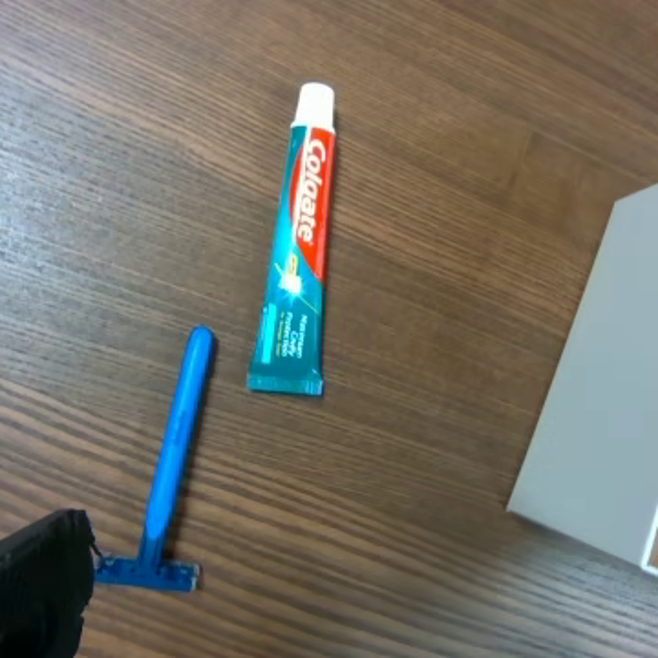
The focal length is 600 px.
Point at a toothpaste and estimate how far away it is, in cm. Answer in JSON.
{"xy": [284, 364], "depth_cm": 27.0}
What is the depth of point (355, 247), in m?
0.294
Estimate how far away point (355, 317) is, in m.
0.291
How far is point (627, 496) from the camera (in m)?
0.226
